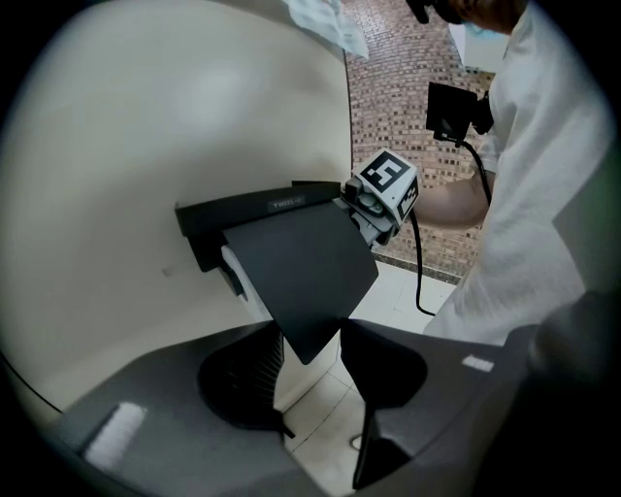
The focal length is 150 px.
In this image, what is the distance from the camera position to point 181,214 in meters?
0.071

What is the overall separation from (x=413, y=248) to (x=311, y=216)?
1925 millimetres

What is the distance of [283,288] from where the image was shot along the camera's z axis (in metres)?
0.095

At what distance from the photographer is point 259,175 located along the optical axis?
0.648ft

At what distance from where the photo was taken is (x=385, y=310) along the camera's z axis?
4.219 feet

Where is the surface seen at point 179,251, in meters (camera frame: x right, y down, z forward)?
(-0.162, 0.006, 0.145)

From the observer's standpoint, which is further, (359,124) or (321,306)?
(359,124)

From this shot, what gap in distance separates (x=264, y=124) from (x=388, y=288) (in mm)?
1784

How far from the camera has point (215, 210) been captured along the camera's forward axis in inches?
3.32

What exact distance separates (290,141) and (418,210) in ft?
0.831

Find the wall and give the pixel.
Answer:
(136, 136)

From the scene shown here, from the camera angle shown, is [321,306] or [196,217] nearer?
[196,217]

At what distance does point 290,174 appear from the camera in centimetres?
23.7

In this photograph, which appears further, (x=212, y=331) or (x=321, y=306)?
(x=212, y=331)

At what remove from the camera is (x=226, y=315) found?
213 mm

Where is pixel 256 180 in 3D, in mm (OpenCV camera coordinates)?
(-78, -99, 197)

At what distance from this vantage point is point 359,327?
0.239ft

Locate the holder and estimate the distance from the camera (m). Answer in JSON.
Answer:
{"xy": [254, 207], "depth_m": 0.103}

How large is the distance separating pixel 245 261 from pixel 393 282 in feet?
6.081
